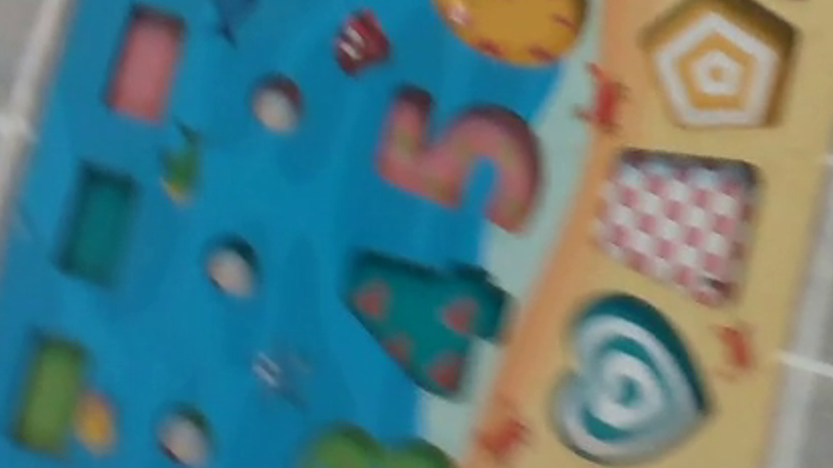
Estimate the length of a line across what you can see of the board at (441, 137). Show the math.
Real size ≈ 18.4 cm
Edges: (64, 50), (811, 223)
Size in pixels = √((811 − 64)² + (223 − 50)²) = 767 px
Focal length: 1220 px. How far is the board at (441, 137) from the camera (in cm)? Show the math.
Distance from the camera = focal length × real size ÷ size in pixels = 1220 × 18.4 ÷ 767 = 29.3 cm
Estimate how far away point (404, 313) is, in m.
0.283
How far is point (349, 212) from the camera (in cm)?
28.8
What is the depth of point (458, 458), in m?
0.276
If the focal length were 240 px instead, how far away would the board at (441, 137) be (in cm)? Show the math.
Distance from the camera = focal length × real size ÷ size in pixels = 240 × 18.4 ÷ 767 = 5.8 cm
